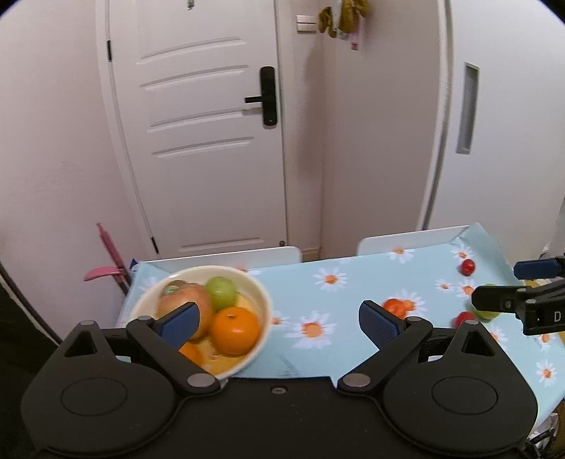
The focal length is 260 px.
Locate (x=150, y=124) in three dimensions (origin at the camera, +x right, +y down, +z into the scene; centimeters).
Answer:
(-60.1, -56.2, 103.0)

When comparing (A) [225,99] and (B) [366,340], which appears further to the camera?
(A) [225,99]

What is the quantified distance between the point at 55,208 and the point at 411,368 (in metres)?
0.990

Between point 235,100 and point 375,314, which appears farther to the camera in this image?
point 235,100

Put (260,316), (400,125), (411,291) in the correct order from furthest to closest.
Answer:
1. (400,125)
2. (411,291)
3. (260,316)

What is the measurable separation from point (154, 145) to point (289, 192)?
72.4 centimetres

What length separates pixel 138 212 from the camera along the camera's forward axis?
1.267 m

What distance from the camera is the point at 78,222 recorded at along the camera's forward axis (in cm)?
77.7

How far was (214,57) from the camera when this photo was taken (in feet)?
2.966

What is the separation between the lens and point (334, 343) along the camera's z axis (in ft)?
1.060

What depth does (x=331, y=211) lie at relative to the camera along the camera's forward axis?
1.260 meters

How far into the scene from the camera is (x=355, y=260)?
450 mm

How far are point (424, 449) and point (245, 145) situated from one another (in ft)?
4.103

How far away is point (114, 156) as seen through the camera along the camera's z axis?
106.0 cm

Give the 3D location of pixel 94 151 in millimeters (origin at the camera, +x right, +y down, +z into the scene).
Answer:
(-799, -403, 879)

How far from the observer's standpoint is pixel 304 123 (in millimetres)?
1132

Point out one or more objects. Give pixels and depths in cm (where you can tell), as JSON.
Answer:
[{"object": "reddish apple", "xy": [184, 300]}, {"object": "pink-handled pole", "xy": [112, 246], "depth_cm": 49.3}, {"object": "cream bowl", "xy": [262, 295], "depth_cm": 35.6}, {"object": "green apple", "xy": [221, 292], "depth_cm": 34.0}]

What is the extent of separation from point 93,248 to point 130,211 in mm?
406
